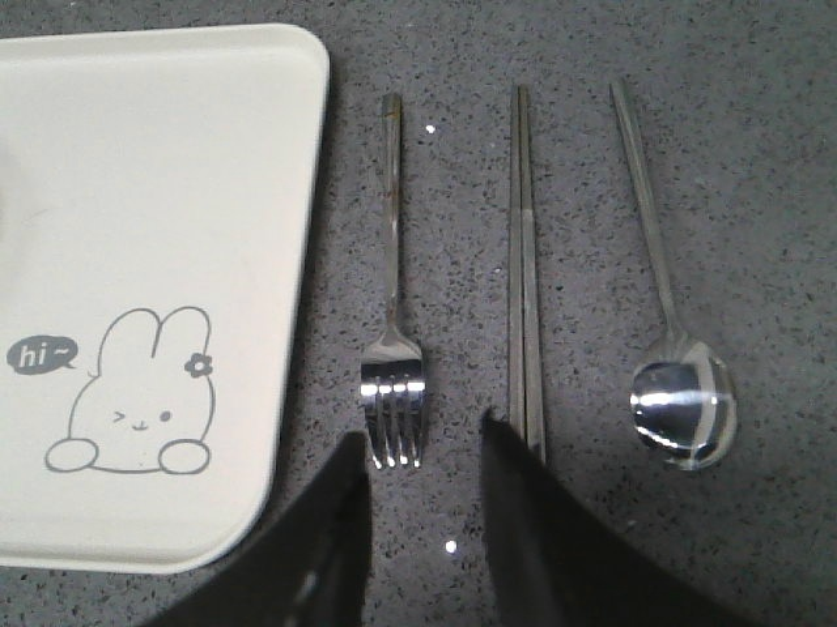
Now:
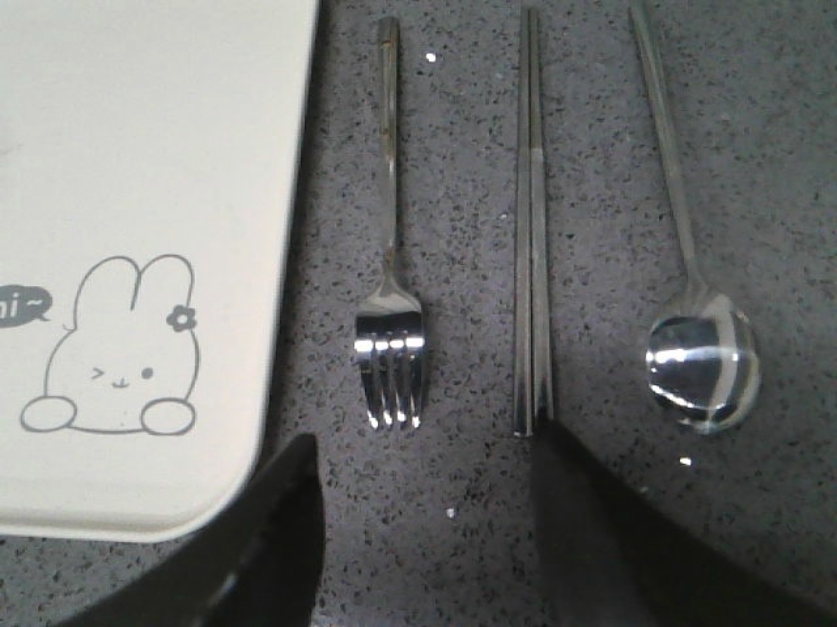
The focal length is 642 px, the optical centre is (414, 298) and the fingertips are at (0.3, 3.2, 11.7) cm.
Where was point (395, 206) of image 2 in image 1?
[398, 261]
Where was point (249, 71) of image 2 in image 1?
[264, 139]
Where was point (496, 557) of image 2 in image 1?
[491, 587]
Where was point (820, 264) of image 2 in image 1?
[790, 314]
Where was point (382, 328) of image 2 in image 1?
[385, 373]
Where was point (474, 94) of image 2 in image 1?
[469, 161]
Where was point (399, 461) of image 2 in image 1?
[401, 498]
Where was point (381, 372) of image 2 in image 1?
[384, 415]
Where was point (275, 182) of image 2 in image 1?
[287, 240]
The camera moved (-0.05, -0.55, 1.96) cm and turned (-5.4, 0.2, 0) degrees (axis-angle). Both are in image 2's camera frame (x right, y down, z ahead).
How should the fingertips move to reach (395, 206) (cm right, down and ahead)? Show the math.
Same point in image 1: (398, 261)
Lens distortion: small
Without the rotation = (398, 261) rotated by (5.4, -0.2, 0) degrees = (396, 200)
Disparity in y = 200 - 206 = -6 px, too small to triangulate
Depth by eye ≈ 25.5 cm
Right of the camera = (x - centre x) × depth / focal length = (395 - 414) × 25.5 / 642 = -0.8 cm
Down from the camera = (y - centre y) × depth / focal length = (206 - 298) × 25.5 / 642 = -3.7 cm
Offset = (right, down, depth) - fingertips = (-0.8, -3.7, 25.5) - (0.3, 3.2, 11.7) = (-1.1, -6.9, 13.8) cm
Between the fingers? no
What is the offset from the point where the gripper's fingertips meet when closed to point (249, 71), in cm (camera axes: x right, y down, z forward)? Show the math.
Same point in image 1: (264, 139)
Lens distortion: small
Without the rotation = (264, 139) rotated by (5.4, -0.2, 0) degrees = (257, 73)
Disparity in x = 257 - 249 = 8 px, too small to triangulate
Depth by eye ≈ 29.1 cm
Right of the camera = (x - centre x) × depth / focal length = (249 - 414) × 29.1 / 642 = -7.5 cm
Down from the camera = (y - centre y) × depth / focal length = (71 - 298) × 29.1 / 642 = -10.3 cm
Offset = (right, down, depth) - fingertips = (-7.5, -10.3, 29.1) - (0.3, 3.2, 11.7) = (-7.8, -13.5, 17.4) cm
Between the fingers? no
